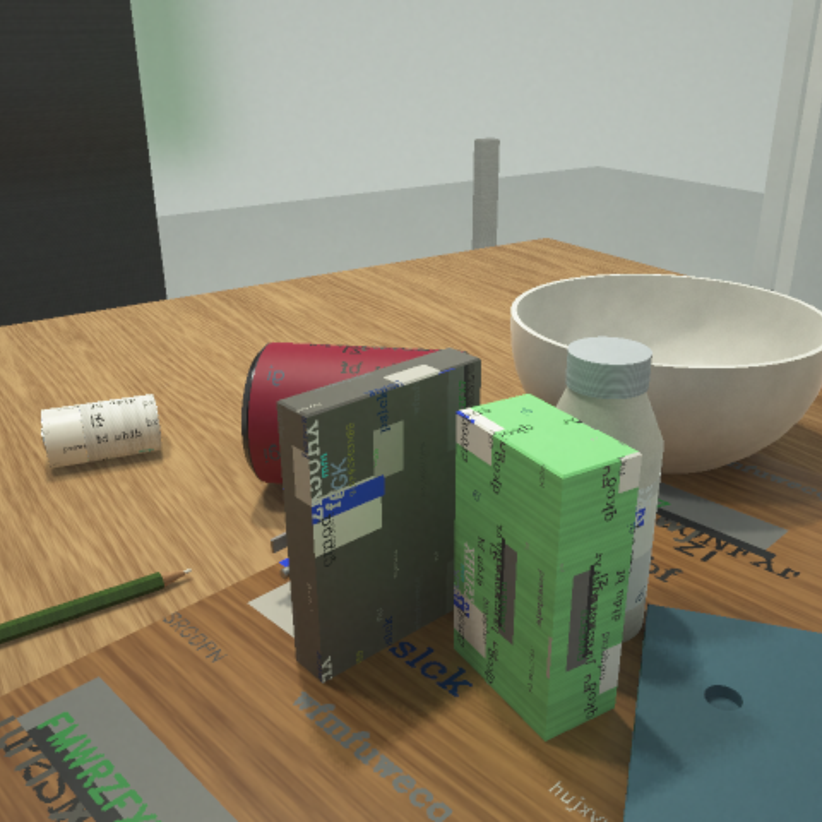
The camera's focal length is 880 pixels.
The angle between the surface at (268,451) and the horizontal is 83 deg.
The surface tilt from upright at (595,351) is 90 deg.
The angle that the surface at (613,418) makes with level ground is 67 deg.
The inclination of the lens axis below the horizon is 24 deg.
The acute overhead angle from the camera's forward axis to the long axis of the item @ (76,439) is 68 deg.
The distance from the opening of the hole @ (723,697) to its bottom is 0.5cm.
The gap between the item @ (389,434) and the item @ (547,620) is 1.8cm.
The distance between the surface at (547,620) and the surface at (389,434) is 8.3cm.
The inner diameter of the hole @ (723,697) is 1.3cm.
